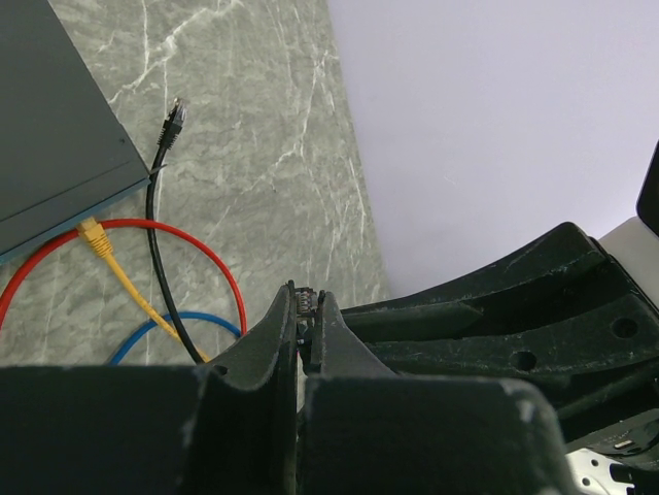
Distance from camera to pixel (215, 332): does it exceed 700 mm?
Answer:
no
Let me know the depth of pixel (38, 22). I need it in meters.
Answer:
approx. 0.25 m
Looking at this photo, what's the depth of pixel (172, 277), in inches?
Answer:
approx. 14 in
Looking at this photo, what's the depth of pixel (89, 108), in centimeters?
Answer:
approx. 27 cm
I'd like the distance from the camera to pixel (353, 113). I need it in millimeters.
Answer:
approx. 719 mm
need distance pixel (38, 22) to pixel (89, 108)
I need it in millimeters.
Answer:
approx. 56 mm
